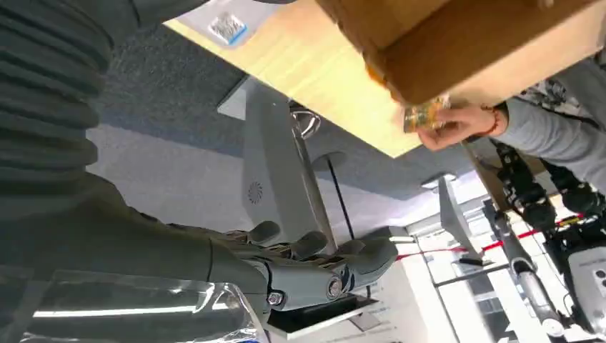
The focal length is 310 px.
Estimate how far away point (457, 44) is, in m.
0.22
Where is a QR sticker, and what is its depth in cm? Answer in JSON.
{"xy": [228, 28], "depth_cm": 25.3}
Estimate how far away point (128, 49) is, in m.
1.07
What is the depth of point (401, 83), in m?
0.24
